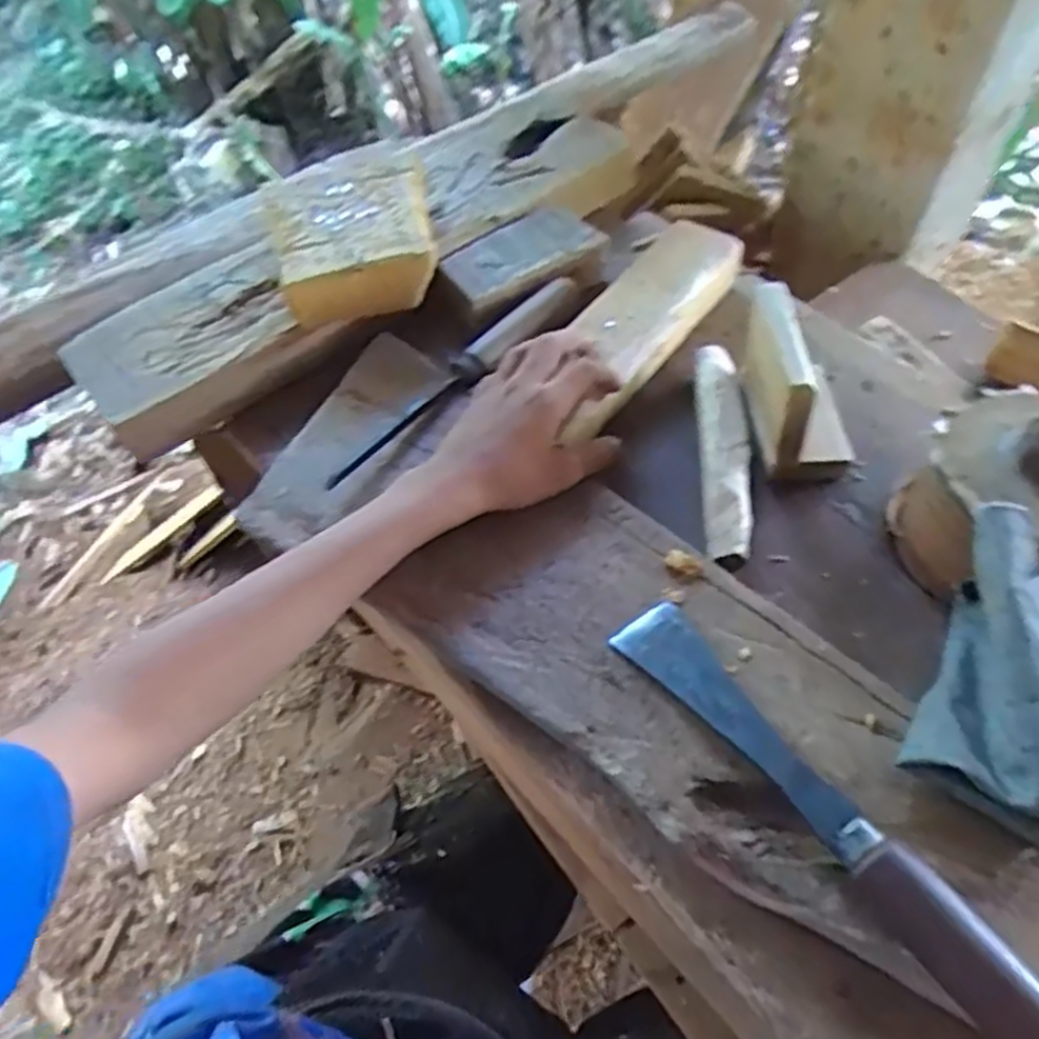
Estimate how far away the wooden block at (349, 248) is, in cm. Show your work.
Endpoints: (341, 155), (380, 316)
Physical span: about 11.6 cm
Span in the image = sqrt((380 - 341)^2 + (316 - 155)^2) = 166 px
Focal length: about 780 px
Depth = focal length * physical span / span in the image = 780 * 11.6 / 166 = 54.5 cm
